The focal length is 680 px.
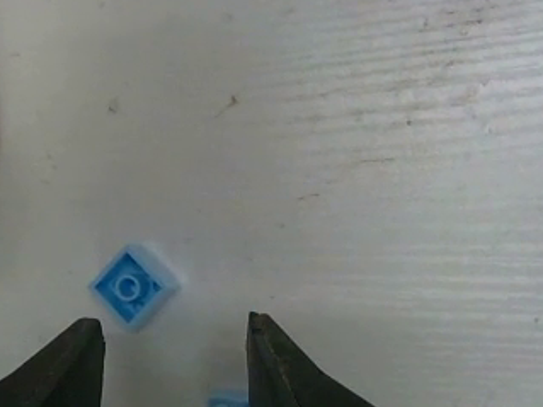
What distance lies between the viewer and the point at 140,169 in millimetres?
178

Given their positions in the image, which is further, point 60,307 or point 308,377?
point 60,307

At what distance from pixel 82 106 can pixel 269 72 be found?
0.052 m

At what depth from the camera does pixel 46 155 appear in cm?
18.2

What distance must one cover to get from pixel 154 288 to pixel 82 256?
2.5 cm

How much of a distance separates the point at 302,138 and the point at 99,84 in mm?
57

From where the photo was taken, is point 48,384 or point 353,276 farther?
point 353,276

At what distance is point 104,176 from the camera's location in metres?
0.179

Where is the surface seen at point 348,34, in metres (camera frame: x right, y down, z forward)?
(0.019, -0.041, 0.172)

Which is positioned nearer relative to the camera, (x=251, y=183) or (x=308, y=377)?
(x=308, y=377)

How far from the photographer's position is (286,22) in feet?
0.572

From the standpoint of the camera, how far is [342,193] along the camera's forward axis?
17.0 cm

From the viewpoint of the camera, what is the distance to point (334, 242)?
0.170 meters

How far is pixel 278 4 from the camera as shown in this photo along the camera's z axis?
0.175 m

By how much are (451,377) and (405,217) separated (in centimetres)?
4.0

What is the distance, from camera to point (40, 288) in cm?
18.1

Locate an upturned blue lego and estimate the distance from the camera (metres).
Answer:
[135,286], 0.169 metres

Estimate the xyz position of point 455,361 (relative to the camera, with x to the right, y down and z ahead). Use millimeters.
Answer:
(44, 38, 165)
